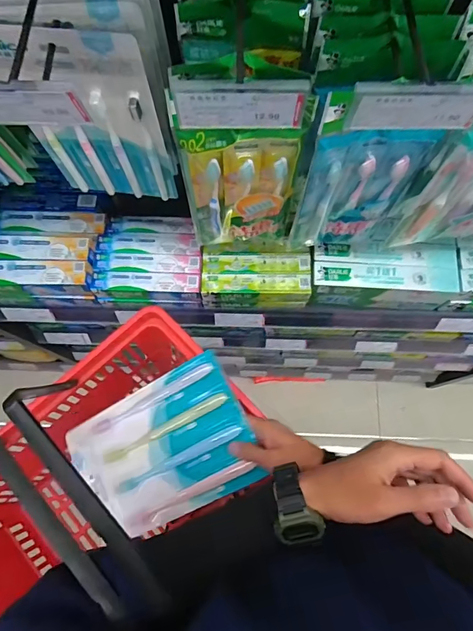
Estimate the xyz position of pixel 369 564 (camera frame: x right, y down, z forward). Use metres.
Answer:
(0.104, 0.194, 0.313)

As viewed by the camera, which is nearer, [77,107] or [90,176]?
[77,107]

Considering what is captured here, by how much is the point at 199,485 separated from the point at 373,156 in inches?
16.92

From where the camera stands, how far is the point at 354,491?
0.338 metres

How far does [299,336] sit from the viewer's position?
37.23 inches

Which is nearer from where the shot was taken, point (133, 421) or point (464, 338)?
point (133, 421)

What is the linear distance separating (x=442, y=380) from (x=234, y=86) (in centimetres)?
134.4

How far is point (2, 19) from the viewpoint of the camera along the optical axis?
37.3cm

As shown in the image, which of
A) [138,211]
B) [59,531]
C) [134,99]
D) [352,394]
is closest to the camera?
[59,531]

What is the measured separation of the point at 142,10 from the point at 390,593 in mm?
531

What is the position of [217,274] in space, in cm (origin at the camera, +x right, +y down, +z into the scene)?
(-3.2, -7.0, 67.9)

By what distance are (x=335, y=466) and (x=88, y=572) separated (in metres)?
0.238

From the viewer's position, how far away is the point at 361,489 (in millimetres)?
337

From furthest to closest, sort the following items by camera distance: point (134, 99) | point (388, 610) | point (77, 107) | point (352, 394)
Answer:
point (352, 394)
point (134, 99)
point (77, 107)
point (388, 610)

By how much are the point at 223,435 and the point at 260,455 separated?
0.194 feet

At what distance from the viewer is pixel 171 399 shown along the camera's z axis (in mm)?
514

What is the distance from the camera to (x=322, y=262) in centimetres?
67.0

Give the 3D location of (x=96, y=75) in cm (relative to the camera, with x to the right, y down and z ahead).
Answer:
(-14.0, -23.9, 40.0)

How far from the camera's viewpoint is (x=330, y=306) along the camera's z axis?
2.450ft

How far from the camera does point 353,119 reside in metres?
0.321

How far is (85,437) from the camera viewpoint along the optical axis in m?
0.544

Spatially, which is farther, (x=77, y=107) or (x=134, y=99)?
(x=134, y=99)

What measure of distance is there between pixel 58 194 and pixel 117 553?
64.3 centimetres
